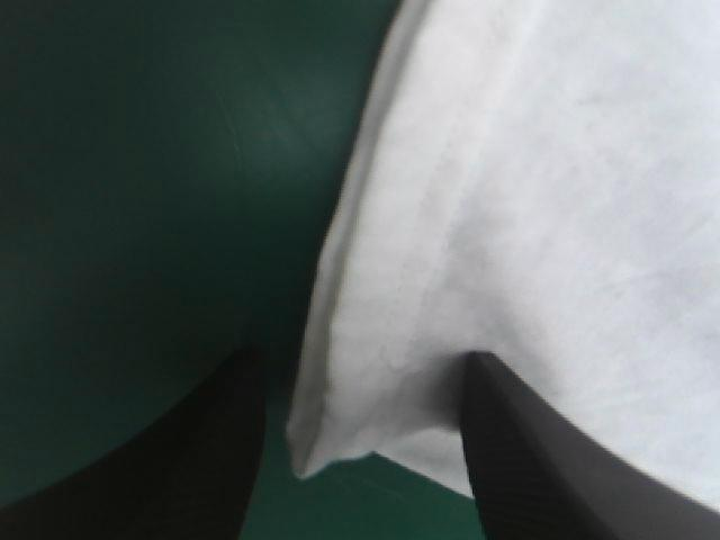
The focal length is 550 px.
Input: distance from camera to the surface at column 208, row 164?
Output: 101 mm
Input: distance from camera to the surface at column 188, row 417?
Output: 88 mm
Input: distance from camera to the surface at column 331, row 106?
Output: 96 mm
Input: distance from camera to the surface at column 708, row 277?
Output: 106 mm
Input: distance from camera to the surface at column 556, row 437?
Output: 85 mm
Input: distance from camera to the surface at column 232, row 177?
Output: 101 mm
